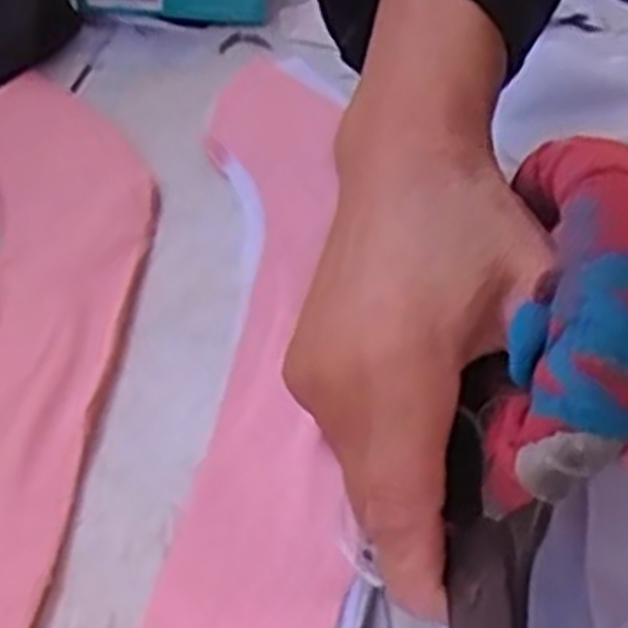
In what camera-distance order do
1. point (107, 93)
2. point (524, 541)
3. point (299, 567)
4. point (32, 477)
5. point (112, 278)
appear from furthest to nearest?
point (107, 93)
point (112, 278)
point (32, 477)
point (299, 567)
point (524, 541)

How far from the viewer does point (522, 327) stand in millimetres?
285

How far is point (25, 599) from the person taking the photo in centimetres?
36.8

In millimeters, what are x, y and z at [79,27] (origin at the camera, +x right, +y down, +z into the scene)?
(-123, -150, 599)

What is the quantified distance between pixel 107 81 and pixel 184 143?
7.8cm

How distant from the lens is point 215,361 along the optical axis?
0.440m

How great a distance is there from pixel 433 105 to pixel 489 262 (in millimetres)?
56

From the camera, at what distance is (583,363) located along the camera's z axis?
0.267 metres

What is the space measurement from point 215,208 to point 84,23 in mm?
162

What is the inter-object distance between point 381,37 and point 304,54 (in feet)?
0.716

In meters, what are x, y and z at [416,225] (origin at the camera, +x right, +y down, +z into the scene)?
(0.027, -0.024, 0.307)

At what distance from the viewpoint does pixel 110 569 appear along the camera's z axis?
1.246ft

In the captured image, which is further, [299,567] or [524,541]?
[299,567]

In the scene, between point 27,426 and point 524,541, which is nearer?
point 524,541

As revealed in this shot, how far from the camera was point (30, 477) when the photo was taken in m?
0.404

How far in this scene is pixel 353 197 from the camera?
1.084ft

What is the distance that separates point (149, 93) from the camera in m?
0.566

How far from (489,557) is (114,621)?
0.481 feet

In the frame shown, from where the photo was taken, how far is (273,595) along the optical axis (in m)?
0.353

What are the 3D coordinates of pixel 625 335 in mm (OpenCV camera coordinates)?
(72, 5, 265)

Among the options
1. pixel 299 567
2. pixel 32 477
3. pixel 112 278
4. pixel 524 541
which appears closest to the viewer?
pixel 524 541

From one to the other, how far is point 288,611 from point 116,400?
0.381ft
